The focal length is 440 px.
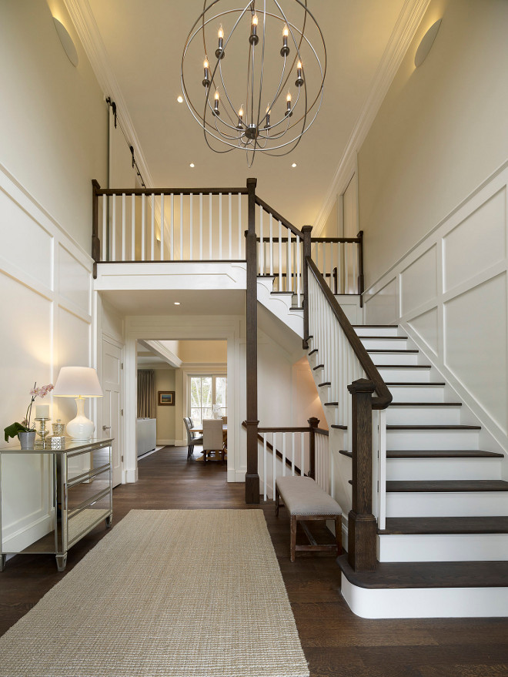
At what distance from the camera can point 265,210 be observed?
16.9ft

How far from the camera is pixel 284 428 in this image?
5035 millimetres

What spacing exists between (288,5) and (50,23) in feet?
7.61

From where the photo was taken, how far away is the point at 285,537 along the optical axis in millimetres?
3590

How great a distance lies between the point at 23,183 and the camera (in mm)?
3229

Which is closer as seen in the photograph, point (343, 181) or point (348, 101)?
point (348, 101)

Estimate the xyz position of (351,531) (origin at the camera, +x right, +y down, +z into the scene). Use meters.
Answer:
(0.55, 1.08, 2.45)

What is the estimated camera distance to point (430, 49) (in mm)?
4094

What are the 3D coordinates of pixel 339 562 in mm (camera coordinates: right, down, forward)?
(491, 1292, 2516)

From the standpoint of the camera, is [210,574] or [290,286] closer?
[210,574]

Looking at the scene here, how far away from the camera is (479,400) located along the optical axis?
325 cm

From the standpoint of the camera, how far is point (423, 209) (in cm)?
418

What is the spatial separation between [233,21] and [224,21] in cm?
10

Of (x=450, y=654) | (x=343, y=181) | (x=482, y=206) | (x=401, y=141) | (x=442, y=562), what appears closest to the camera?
(x=450, y=654)

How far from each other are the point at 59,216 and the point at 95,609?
10.5 feet

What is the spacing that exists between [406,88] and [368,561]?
15.1ft

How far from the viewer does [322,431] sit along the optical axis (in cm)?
447

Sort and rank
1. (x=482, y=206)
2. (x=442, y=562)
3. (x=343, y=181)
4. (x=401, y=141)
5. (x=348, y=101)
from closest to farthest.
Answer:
(x=442, y=562) < (x=482, y=206) < (x=401, y=141) < (x=348, y=101) < (x=343, y=181)

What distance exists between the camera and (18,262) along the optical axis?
10.3ft

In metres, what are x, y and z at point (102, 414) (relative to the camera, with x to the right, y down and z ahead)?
(-1.85, 0.93, 5.33)

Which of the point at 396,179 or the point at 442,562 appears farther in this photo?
the point at 396,179

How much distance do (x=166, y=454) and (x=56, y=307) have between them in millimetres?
7323

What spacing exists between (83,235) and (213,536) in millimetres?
3323
